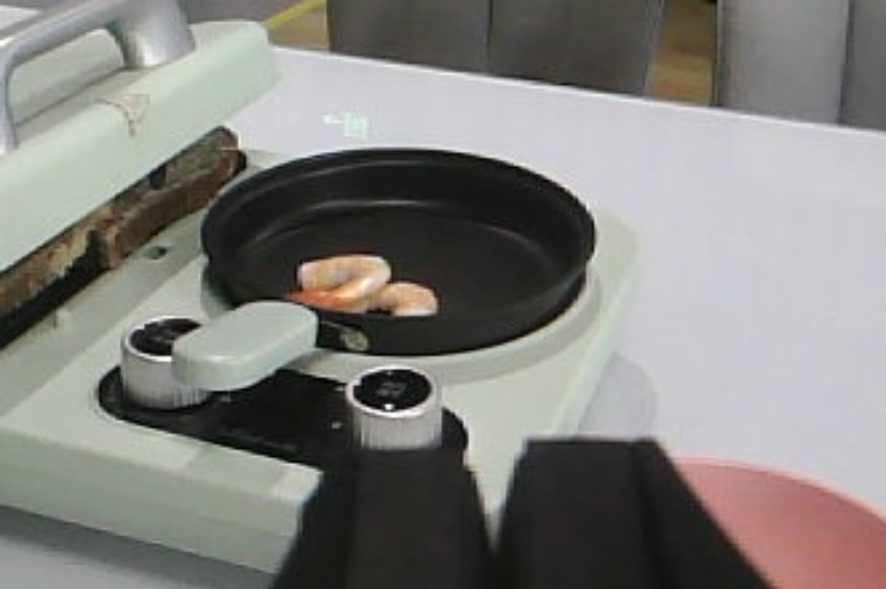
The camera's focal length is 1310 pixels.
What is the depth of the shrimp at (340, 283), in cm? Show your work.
Actual size ≈ 3.5 cm
Edge pixels: (301, 283), (384, 283)
Apparent size = 384 - 301 = 83 px
Distance from the camera = focal length * actual size / apparent size = 1310 * 3.5 / 83 = 55.2 cm
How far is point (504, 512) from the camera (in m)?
0.102
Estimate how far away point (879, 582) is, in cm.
40.9
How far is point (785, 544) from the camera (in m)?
0.434
